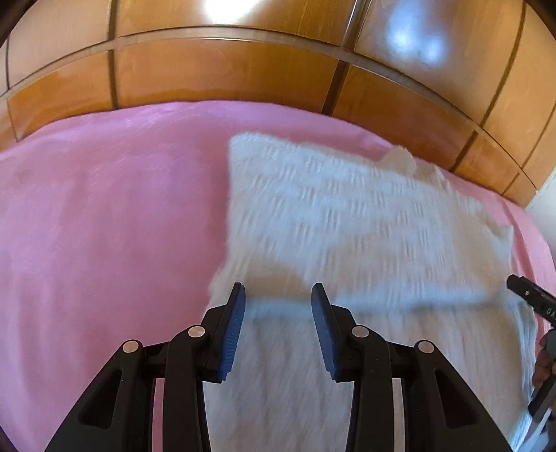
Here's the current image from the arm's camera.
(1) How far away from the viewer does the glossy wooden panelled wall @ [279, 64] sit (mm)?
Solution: Somewhere near 298 millimetres.
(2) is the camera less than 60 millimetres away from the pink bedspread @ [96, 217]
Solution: no
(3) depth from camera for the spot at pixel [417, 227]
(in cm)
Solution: Its depth is about 17.0 centimetres.
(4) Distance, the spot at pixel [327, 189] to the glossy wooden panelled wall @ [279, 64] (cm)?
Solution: That's roughly 27.1 centimetres.
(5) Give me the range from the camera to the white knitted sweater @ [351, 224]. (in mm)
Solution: 157 millimetres or so.
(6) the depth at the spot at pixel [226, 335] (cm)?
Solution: It's about 7.6 centimetres away.
